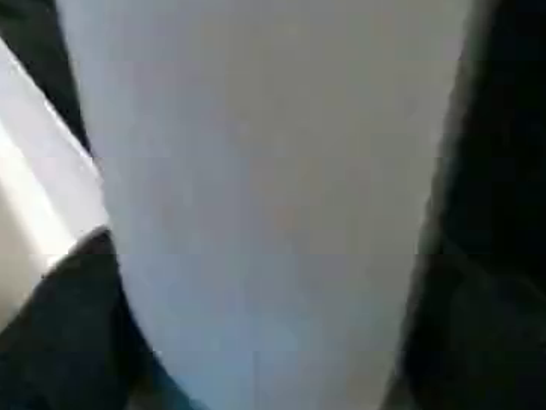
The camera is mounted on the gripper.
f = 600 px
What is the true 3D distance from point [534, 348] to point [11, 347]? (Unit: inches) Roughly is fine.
about 2 in
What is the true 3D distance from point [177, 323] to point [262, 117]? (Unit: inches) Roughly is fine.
about 1 in
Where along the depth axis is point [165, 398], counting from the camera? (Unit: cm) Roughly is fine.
about 7 cm
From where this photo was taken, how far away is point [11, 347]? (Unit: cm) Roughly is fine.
about 6 cm
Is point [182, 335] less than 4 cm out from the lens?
no
